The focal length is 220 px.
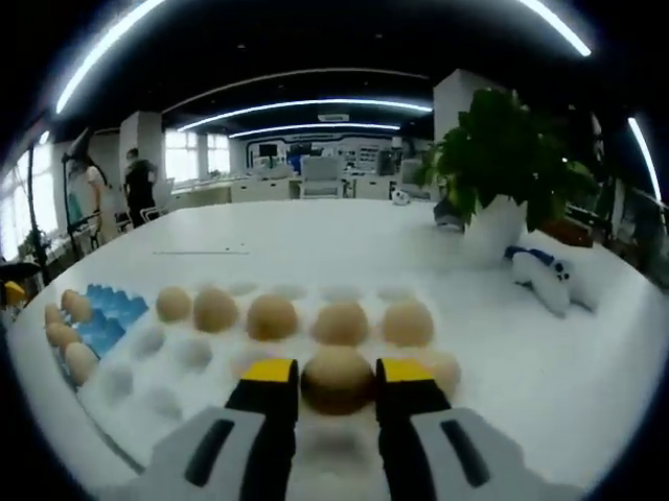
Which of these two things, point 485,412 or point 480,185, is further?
point 480,185

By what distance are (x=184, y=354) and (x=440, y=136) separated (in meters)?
3.723

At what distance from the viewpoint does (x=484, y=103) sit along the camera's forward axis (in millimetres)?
242

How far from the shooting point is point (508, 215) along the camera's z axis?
0.303 m

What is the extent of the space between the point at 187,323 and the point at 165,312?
28mm

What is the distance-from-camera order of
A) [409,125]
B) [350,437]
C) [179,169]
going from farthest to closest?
[409,125] → [179,169] → [350,437]

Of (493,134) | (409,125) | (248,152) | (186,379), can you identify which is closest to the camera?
(186,379)

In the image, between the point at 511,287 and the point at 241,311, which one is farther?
the point at 511,287

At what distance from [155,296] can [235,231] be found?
0.309m

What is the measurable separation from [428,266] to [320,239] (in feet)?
0.711

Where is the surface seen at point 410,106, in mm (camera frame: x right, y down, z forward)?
(1592, -3313, 3778)

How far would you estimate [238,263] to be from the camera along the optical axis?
337 mm

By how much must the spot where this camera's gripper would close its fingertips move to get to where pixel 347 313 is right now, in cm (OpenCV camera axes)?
(-0.4, -1.7, 2.1)

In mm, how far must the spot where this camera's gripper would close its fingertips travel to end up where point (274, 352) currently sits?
54

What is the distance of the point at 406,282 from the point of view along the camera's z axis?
0.279 metres

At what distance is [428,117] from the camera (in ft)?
15.361

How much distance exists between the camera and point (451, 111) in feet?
7.536

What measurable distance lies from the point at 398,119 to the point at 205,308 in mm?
6478

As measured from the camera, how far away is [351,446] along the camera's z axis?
0.076 m

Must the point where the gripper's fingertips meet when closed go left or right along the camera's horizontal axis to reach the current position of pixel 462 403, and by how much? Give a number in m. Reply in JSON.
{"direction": "right", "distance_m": 0.078}

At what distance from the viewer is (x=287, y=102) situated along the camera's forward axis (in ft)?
12.125

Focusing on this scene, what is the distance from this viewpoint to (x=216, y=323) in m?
0.149

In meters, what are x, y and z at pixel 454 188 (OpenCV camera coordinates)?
(0.205, -0.122, 0.332)

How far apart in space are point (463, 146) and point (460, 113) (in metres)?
0.118

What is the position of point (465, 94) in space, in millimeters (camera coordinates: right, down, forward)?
(1655, -2118, 1870)

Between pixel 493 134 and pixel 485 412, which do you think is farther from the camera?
pixel 493 134

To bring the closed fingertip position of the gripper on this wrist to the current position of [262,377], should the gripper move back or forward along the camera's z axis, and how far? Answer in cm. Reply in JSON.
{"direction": "back", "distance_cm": 4.8}
